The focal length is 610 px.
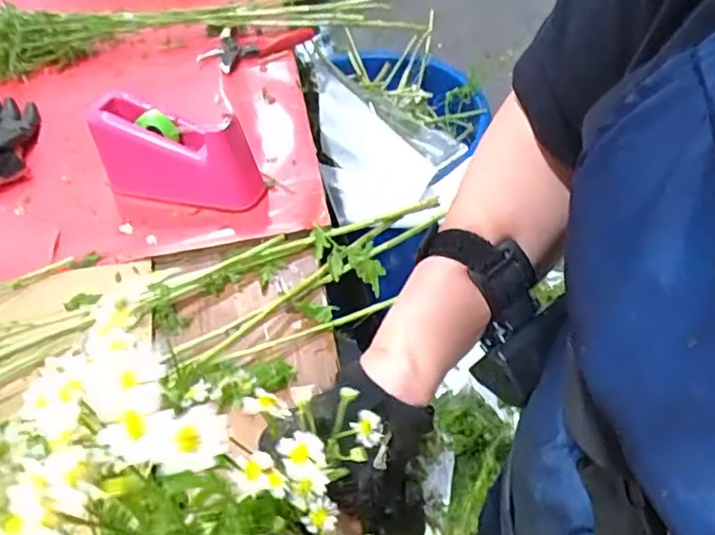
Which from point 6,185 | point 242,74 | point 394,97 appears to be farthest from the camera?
point 394,97

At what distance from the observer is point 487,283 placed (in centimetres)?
34.8

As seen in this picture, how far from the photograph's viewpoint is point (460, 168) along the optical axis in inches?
44.46

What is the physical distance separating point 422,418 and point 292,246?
43.1cm

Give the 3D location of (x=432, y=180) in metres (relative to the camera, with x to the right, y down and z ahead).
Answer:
(0.138, -0.158, 1.125)

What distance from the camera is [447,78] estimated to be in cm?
150.1

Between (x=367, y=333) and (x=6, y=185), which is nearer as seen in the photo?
(x=367, y=333)

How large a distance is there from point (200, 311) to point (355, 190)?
512 millimetres

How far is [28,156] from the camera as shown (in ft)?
2.857

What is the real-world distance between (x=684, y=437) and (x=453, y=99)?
50.23 inches

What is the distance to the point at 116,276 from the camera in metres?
0.708

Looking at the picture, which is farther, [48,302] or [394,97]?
[394,97]

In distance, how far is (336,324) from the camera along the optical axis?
645 millimetres

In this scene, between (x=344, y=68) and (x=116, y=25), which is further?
(x=344, y=68)

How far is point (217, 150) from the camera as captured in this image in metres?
0.726

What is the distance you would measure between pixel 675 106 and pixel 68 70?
1.057 metres

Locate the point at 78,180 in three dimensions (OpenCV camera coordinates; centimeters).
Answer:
(-38.1, -11.8, 85.5)

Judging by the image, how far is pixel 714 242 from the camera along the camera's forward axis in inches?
6.79

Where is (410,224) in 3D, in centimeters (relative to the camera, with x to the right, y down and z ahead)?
(6.6, -5.2, 75.0)

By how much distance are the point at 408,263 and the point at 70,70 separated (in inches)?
27.61

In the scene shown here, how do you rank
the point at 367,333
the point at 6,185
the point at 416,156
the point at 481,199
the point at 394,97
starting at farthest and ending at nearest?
the point at 394,97 > the point at 416,156 > the point at 6,185 > the point at 367,333 > the point at 481,199

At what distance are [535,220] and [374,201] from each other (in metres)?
0.768

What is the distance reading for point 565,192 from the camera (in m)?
0.345
